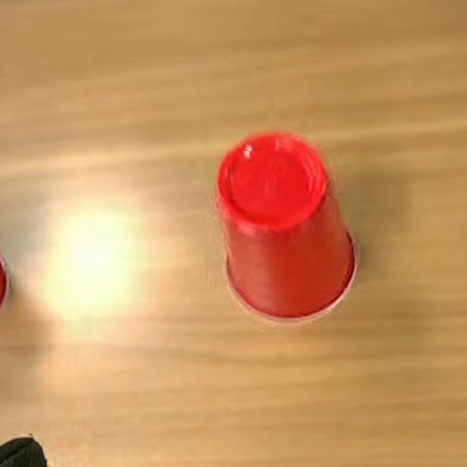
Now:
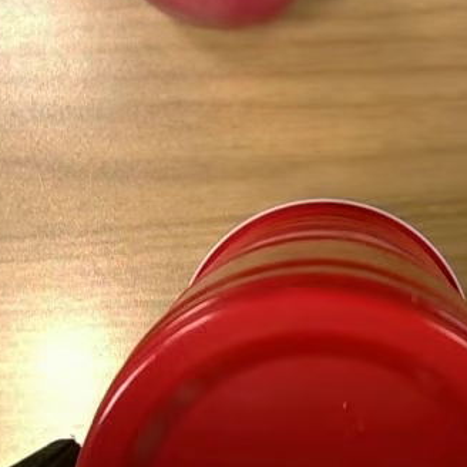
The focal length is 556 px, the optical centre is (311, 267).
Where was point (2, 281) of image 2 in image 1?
[183, 413]
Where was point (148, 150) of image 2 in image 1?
[261, 351]
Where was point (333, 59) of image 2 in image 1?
[348, 311]
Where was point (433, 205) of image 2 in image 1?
[396, 378]
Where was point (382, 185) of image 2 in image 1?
[371, 369]
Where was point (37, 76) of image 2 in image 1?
[211, 317]
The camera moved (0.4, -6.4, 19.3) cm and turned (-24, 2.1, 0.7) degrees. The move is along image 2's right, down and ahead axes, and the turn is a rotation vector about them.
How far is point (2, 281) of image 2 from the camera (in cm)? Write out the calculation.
Same point in image 1: (183, 413)
Lens distortion: small
Corrected for the turn = (183, 413) rotated by (24, -2.1, -0.7) degrees = (164, 178)
Disparity in x = 164 − 2 = 162 px
Pixels from centre = 164 − 311 = -147 px
Depth = (focal length × move right − pixels from centre × move ahead) / disparity = (556 × 0.4 − (-147) × 19.3) / 162 = (222.4 − (-2837.1)) / 162 = 3059.5 / 162 = 18.9 cm
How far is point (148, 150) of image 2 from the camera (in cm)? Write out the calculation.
Same point in image 1: (261, 351)
Lens distortion: small
Corrected for the turn = (261, 351) rotated by (24, -2.1, -0.7) degrees = (238, 114)
Disparity in x = 238 − 148 = 90 px
Pixels from centre = 238 − 311 = -73 px
Depth = (focal length × move right − pixels from centre × move ahead) / disparity = (556 × 0.4 − (-73) × 19.3) / 90 = (222.4 − (-1408.9)) / 90 = 1631.3 / 90 = 18.1 cm
